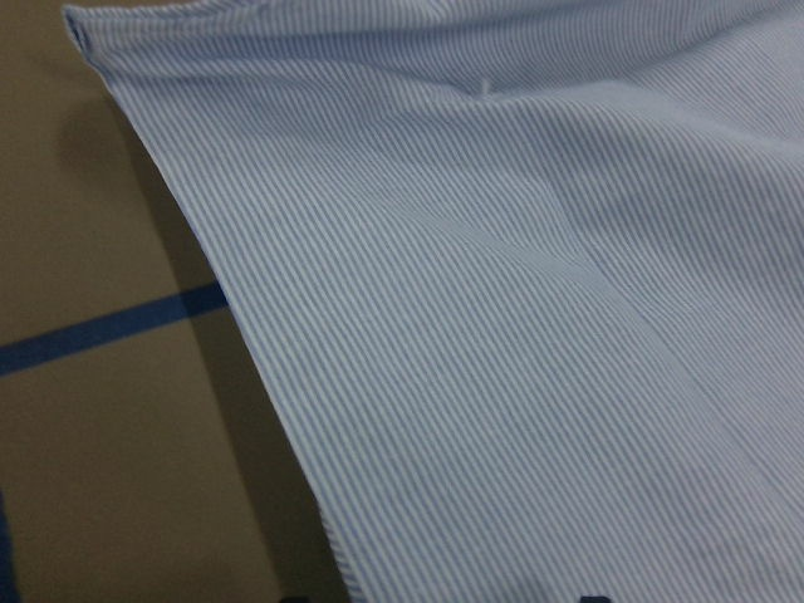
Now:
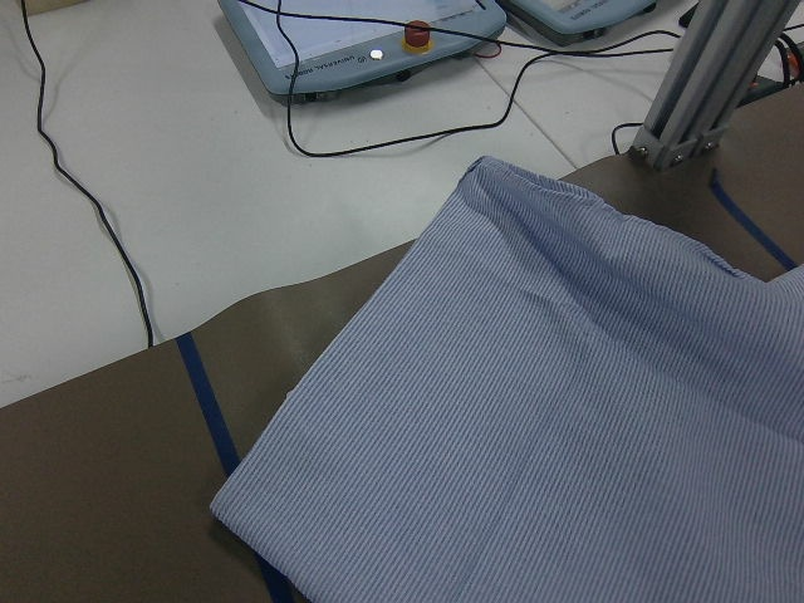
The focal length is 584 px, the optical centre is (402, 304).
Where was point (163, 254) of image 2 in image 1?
out of view
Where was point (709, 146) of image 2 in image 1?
out of view
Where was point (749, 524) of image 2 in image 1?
out of view
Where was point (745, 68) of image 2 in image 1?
out of view
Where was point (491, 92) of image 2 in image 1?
out of view
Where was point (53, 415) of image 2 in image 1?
out of view
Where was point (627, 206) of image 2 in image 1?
out of view
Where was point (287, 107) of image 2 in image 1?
out of view
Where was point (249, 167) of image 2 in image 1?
out of view
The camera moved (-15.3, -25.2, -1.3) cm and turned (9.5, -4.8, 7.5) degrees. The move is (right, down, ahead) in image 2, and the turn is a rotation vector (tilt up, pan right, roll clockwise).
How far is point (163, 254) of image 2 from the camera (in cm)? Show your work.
Match in image 1: out of view, so can't triangulate
Estimated depth ~ 53.9 cm
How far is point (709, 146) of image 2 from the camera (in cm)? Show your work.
Match in image 1: out of view, so can't triangulate
Estimated depth ~ 45.5 cm
